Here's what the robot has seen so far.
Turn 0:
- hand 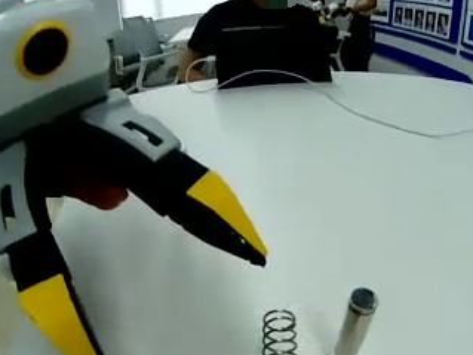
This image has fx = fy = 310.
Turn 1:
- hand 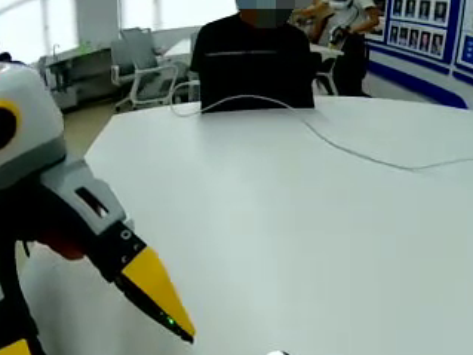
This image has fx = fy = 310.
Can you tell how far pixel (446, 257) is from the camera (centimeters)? Pixel (446, 257) appears at a camera distance of 22.9 cm.
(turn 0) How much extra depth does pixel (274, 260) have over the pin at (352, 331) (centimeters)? The front-to-back separation from the pin at (352, 331) back to pixel (274, 260) is 9.3 cm.
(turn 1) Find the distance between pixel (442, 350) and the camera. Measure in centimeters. The camera is separated from pixel (442, 350) by 15.0 cm.
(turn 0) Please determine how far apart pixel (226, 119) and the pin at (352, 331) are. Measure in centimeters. Pixel (226, 119) and the pin at (352, 331) sit about 36.9 cm from each other.
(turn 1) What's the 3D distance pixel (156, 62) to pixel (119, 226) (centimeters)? A straight line from pixel (156, 62) to pixel (119, 226) would be 259.9 cm long.
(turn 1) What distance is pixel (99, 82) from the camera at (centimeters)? Seen from the camera, pixel (99, 82) lies at a depth of 409.4 cm.
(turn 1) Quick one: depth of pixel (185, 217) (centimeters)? Looking through the camera, pixel (185, 217) is about 30.2 cm away.
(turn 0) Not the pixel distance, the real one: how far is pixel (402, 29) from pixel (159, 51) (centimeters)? From pixel (402, 29) to pixel (159, 51) it is 259.2 cm.
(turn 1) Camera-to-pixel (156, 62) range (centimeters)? The camera sees pixel (156, 62) at a depth of 246.4 cm.
